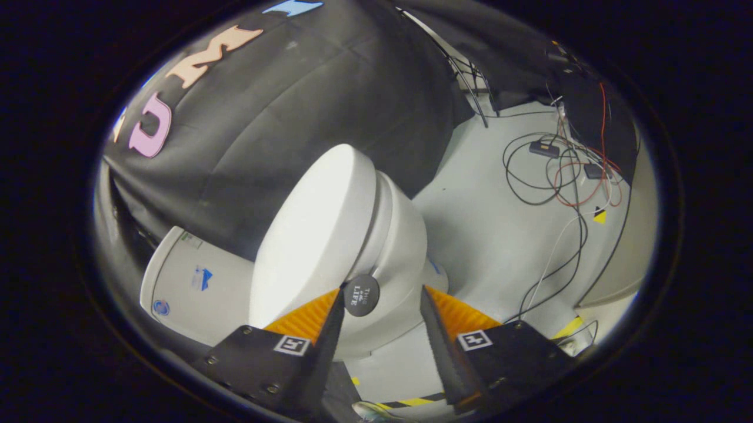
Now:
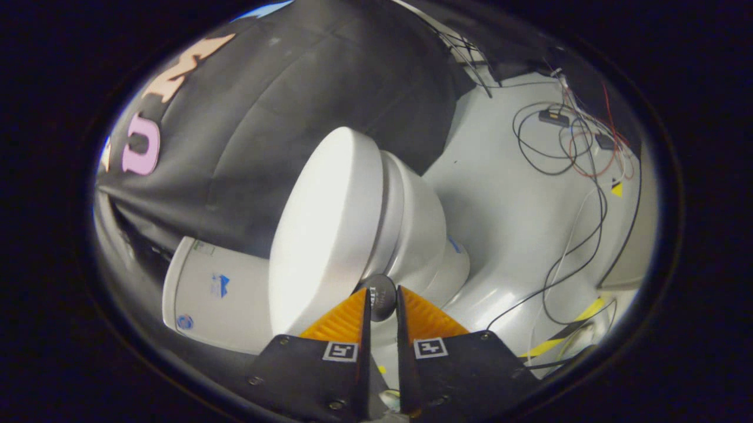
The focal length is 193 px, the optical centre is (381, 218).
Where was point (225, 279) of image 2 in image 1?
[207, 274]
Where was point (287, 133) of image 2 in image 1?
[290, 143]
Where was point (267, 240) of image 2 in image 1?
[252, 244]
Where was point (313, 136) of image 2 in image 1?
[315, 149]
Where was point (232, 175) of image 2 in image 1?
[230, 175]
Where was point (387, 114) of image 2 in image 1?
[386, 137]
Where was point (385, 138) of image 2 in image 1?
[380, 161]
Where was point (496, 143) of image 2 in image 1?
[485, 173]
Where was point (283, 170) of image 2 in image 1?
[279, 178]
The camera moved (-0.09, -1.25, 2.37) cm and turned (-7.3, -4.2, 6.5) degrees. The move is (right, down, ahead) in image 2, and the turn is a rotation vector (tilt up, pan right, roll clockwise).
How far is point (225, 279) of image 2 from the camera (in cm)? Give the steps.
Same point in image 1: (207, 274)
Lens distortion: too large to triangulate
Depth by eye ≈ 36.4 cm
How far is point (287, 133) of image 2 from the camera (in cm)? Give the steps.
Same point in image 1: (290, 143)
Lens distortion: too large to triangulate
Depth by eye ≈ 50.3 cm
